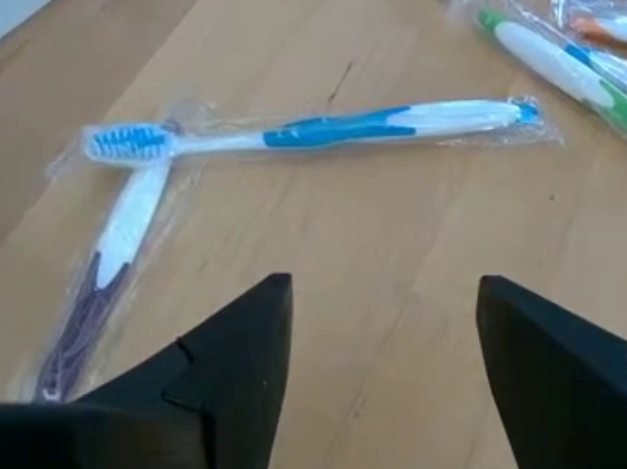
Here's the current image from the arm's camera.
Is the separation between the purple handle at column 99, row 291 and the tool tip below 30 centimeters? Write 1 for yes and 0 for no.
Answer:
1
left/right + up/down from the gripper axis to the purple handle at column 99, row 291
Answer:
left by 9.2 centimeters; down by 3.9 centimeters
